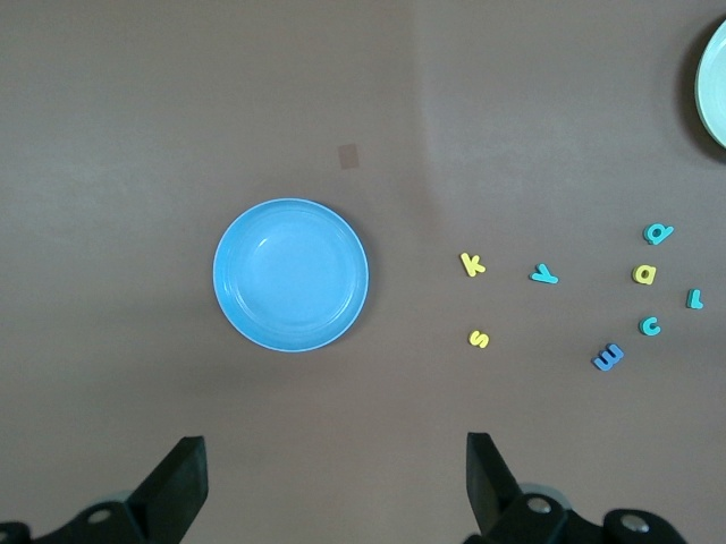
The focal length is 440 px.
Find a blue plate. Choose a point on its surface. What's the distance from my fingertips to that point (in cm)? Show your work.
Where the fingertips would meet: at (339, 443), depth ≈ 16.4 cm
Blue plate: at (290, 265), depth ≈ 57.5 cm
Forward = object depth - fingertip depth = 57.5 - 16.4 = 41.1 cm
Right of the fingertips ≈ -8.8 cm
Down from the fingertips ≈ -7.7 cm
Total distance = sqrt(forward^2 + right^2 + down^2) = sqrt(41.1^2 + (-8.8)^2 + (-7.7)^2) = 42.7 cm
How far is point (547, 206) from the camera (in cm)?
56.9
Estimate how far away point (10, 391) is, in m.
0.604
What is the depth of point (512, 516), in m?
0.102
